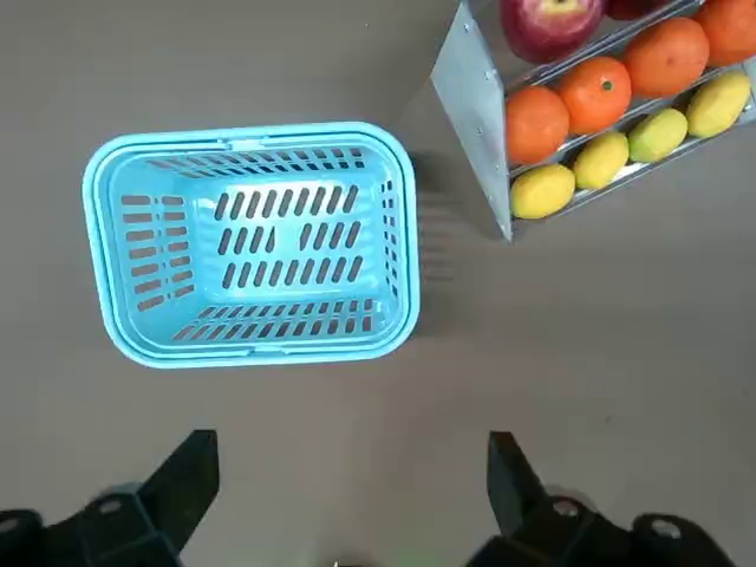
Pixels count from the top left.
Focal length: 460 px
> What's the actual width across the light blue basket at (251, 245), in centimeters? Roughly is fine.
32 cm.
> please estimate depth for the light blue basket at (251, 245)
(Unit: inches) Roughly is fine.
25 in.
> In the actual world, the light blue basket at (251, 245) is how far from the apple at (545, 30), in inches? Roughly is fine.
17 in.
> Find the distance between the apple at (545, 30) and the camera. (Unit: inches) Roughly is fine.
14 in.
